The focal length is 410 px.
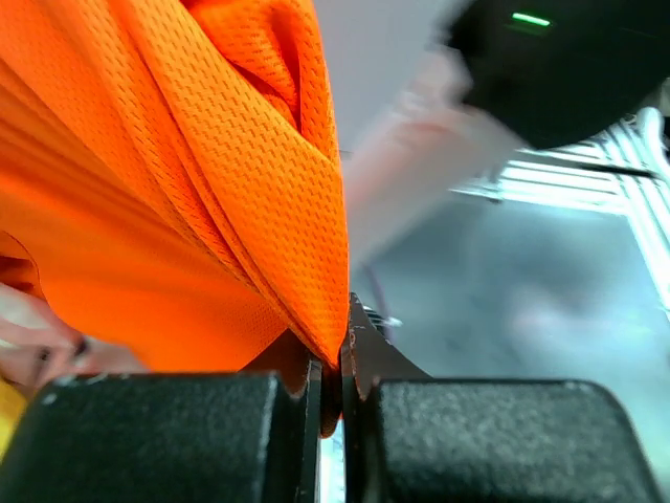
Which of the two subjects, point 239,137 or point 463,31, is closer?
point 239,137

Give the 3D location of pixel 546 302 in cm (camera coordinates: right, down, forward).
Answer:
(25.8, 5.9, 49.1)

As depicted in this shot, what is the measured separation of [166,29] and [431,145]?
0.146 m

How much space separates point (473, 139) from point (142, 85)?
153 mm

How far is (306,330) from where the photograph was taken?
0.090m

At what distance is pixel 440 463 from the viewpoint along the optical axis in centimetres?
2.8

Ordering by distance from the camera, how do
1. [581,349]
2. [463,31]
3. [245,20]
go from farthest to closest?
[581,349]
[463,31]
[245,20]

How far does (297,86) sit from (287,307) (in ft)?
0.157

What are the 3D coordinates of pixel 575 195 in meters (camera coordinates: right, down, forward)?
(0.359, -0.089, 0.601)

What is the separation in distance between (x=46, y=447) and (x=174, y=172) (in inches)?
2.68

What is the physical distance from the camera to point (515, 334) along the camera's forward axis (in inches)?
18.25

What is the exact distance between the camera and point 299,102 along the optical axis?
8.6 centimetres

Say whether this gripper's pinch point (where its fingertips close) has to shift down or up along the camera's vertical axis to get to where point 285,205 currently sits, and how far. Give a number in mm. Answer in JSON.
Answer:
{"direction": "up", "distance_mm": 28}

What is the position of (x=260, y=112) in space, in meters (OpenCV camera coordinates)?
(-0.015, -0.029, 0.081)

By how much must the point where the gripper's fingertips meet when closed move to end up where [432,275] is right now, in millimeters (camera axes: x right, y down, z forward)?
(123, 8, 359)

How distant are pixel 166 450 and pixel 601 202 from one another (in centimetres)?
70.3

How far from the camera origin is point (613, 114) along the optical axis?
0.550 ft

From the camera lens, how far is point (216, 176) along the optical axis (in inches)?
3.16

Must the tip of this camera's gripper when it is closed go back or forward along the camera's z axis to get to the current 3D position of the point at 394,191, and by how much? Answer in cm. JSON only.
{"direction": "forward", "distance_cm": 7.5}

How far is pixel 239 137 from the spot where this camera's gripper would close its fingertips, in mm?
82

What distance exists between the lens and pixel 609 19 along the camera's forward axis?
5.52 inches

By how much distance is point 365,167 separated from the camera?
0.228 m

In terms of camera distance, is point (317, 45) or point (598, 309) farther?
point (598, 309)

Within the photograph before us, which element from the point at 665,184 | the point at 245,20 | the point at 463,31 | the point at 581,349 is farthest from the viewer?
the point at 665,184

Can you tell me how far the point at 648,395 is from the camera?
43.1 cm

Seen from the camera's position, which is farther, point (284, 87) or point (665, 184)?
point (665, 184)

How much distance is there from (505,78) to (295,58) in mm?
117
